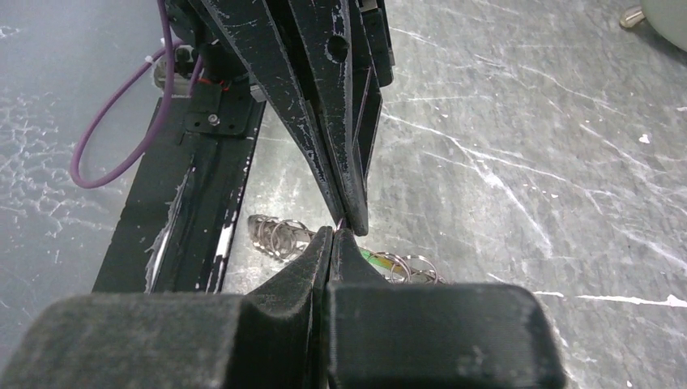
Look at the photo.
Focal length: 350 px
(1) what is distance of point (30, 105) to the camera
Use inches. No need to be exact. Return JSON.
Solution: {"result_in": 16}
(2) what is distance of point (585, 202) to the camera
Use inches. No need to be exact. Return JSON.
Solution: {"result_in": 14}
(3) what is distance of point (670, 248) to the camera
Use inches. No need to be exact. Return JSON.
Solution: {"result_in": 13}
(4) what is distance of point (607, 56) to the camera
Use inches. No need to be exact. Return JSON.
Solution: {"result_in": 17}
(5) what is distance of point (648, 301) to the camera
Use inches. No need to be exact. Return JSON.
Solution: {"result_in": 13}
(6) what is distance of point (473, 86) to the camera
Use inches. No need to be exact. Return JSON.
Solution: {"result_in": 17}
